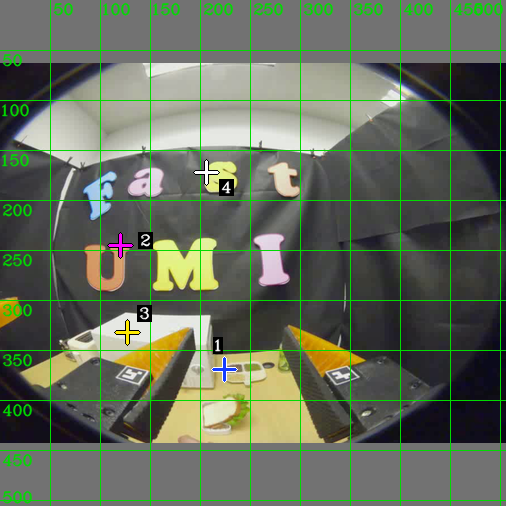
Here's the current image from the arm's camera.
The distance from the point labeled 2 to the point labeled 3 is 58.0 cm.
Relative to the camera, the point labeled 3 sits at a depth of 44.0 cm.
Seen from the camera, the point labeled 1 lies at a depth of 58.6 cm.
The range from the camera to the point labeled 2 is 78.3 cm.
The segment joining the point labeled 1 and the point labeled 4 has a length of 113.6 cm.
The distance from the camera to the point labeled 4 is 93.1 cm.
